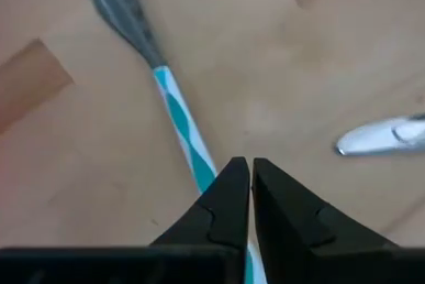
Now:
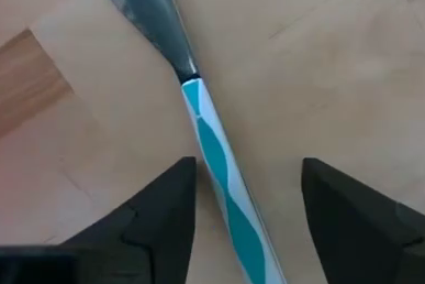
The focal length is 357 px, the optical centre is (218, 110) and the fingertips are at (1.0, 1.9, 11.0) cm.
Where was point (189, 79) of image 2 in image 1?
[158, 66]
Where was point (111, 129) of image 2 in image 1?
[103, 108]
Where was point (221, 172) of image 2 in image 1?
[184, 130]
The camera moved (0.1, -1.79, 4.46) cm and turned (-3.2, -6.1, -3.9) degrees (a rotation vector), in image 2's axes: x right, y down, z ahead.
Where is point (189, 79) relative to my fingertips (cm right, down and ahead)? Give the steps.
Same point in image 1: (158, 66)
Lens distortion: small
With the camera's turn undone = (158, 66) rotated by (3.2, 6.1, 3.9) degrees = (200, 44)
Shift in y = 44 - 79 = -35 px
Pixels from centre = 44 - 110 = -66 px
Depth = (focal length · move down - pixels from centre · move ahead) / shift = (357 · (-1.79) - (-66) · 4.46) / (-35) = (-639.03 - (-294.36)) / (-35) = -344.67 / (-35) = 9.8 cm
Right of the camera = (x - centre x) · depth / focal length = (189 - 218) · 9.8 / 357 = -0.8 cm
Down from the camera = (y - centre y) · depth / focal length = (79 - 110) · 9.8 / 357 = -0.9 cm
From the fingertips = (right, down, depth) - fingertips = (-0.8, -0.9, 9.8) - (1.0, 1.9, 11.0) = (-1.8, -2.8, -1.2) cm
Would closing now pinch that exact spot? no
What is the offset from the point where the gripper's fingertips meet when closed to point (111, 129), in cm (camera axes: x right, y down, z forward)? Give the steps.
Same point in image 1: (103, 108)
Lens distortion: small
With the camera's turn undone = (103, 108) rotated by (3.2, 6.1, 3.9) degrees = (145, 82)
Shift in y = 82 - 129 = -47 px
Pixels from centre = 82 - 110 = -28 px
Depth = (focal length · move down - pixels from centre · move ahead) / shift = (357 · (-1.79) - (-28) · 4.46) / (-47) = (-639.03 - (-124.88)) / (-47) = -514.15 / (-47) = 10.9 cm
Right of the camera = (x - centre x) · depth / focal length = (111 - 218) · 10.9 / 357 = -3.3 cm
Down from the camera = (y - centre y) · depth / focal length = (129 - 110) · 10.9 / 357 = 0.6 cm
From the fingertips = (right, down, depth) - fingertips = (-3.3, 0.6, 10.9) - (1.0, 1.9, 11.0) = (-4.3, -1.3, -0.1) cm
Would closing now pinch that exact spot? maybe
